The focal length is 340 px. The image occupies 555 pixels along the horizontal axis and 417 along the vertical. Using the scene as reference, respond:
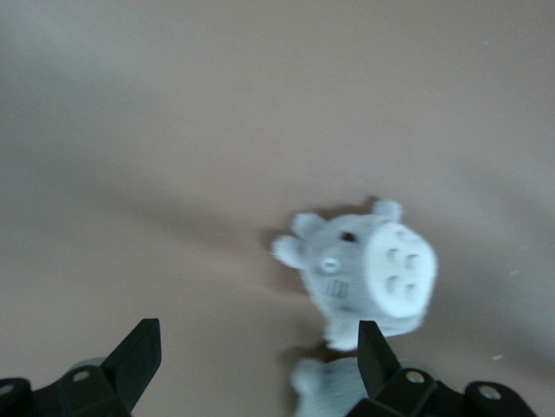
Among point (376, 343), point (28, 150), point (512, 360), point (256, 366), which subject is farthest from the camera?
point (512, 360)

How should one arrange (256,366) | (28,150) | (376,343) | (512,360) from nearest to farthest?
(376,343), (28,150), (256,366), (512,360)

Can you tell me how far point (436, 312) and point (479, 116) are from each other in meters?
0.168

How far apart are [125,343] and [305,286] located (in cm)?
16.7

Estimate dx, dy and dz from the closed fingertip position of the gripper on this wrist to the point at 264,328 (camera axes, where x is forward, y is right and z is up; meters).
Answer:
(0.112, -0.002, -0.034)

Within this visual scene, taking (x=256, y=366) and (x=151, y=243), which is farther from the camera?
(x=256, y=366)

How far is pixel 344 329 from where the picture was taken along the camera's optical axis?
8.48 inches

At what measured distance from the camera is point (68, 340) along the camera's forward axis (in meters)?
0.256

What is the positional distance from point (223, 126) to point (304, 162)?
6.6cm

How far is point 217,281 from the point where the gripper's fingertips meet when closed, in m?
0.108

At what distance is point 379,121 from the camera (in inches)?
10.16

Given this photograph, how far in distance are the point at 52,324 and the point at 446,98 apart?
13.74 inches

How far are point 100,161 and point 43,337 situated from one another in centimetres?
14.2

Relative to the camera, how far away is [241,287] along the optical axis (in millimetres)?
268

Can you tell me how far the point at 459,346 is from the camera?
0.304 m

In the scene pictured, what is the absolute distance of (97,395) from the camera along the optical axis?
0.097 metres

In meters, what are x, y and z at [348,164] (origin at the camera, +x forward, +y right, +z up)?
(0.261, 0.053, 0.037)

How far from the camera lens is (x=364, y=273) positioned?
0.201 m

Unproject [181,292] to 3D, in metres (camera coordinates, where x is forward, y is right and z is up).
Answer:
(0.262, -0.077, -0.062)

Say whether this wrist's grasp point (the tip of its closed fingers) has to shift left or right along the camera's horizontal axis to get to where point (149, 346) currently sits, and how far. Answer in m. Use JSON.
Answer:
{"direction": "left", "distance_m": 0.045}

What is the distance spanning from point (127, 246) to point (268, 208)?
0.358 ft

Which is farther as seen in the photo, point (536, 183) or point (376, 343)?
point (536, 183)

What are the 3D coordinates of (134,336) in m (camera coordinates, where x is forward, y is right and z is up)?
(0.133, -0.058, -0.049)

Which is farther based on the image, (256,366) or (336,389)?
(256,366)

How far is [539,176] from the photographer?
28.4 cm

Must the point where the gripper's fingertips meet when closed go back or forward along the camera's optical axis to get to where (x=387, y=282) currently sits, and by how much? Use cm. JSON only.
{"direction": "forward", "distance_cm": 3.7}

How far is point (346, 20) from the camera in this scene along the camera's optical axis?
0.242m
